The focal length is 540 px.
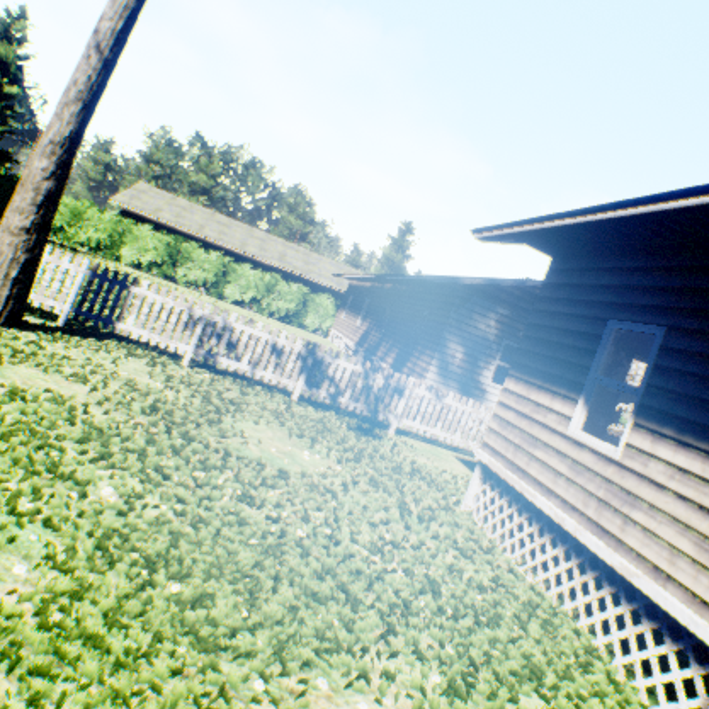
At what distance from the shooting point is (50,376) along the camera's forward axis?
8.15 m

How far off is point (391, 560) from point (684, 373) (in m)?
3.72

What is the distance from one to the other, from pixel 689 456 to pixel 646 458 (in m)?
0.54

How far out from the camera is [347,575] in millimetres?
5309

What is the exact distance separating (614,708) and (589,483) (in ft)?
7.56

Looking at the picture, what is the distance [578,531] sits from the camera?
6.03 metres

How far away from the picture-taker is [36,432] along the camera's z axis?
19.7 feet

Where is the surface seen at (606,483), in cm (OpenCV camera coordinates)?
(288, 146, 599)

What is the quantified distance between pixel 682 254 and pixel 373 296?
23.0 m

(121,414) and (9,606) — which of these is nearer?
(9,606)

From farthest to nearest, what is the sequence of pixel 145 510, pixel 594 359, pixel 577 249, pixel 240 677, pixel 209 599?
pixel 577 249
pixel 594 359
pixel 145 510
pixel 209 599
pixel 240 677

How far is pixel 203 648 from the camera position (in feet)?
11.9

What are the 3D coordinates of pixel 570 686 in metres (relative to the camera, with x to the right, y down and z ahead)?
(1.86, 2.79, 4.62)

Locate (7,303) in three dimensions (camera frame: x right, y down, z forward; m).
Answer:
(-5.74, -0.91, 9.86)

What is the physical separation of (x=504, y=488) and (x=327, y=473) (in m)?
2.67

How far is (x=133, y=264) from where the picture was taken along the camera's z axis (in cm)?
3719

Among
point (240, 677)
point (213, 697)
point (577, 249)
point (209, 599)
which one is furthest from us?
point (577, 249)

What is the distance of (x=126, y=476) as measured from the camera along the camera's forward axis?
572cm

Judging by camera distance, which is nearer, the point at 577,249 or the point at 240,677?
the point at 240,677

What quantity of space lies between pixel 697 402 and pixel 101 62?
10.4 m

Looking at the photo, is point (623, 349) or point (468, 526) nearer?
point (468, 526)

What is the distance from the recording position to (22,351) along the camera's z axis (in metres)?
8.76

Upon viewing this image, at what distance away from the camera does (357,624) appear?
4471 millimetres
